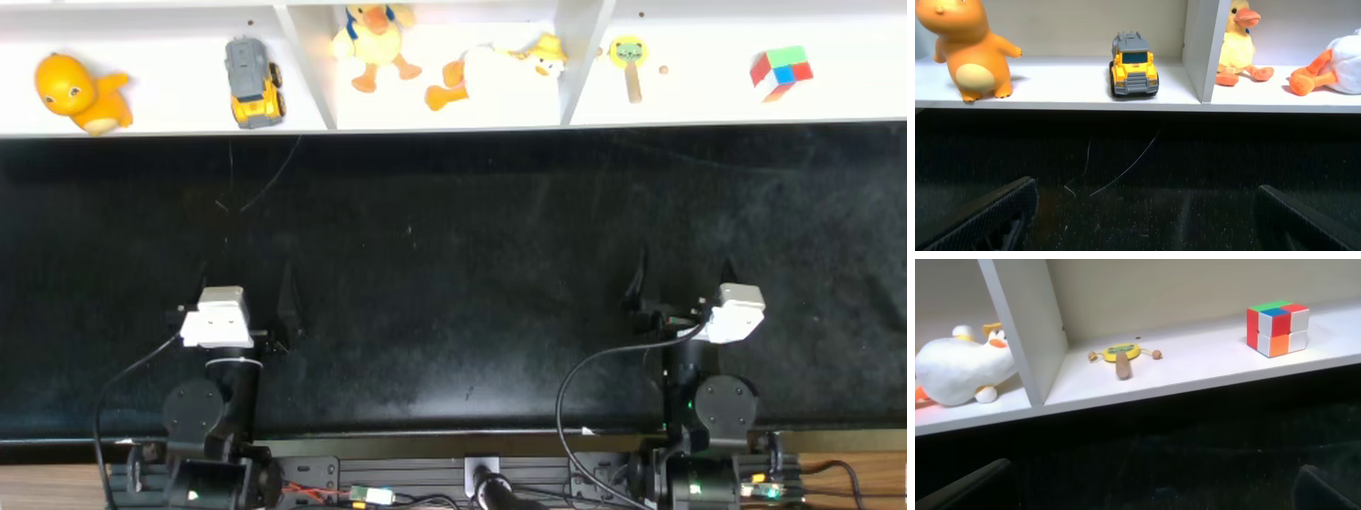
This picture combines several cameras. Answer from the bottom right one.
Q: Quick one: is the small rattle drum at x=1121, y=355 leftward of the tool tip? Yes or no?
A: yes
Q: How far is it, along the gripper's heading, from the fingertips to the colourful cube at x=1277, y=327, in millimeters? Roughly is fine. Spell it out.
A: two hundred forty-one millimetres
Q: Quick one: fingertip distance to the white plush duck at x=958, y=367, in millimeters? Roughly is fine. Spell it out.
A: three hundred three millimetres
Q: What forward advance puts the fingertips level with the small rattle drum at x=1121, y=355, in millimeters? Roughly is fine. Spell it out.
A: two hundred sixty-two millimetres
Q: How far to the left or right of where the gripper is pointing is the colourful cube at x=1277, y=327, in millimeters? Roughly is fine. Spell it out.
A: one hundred thirty-one millimetres to the right
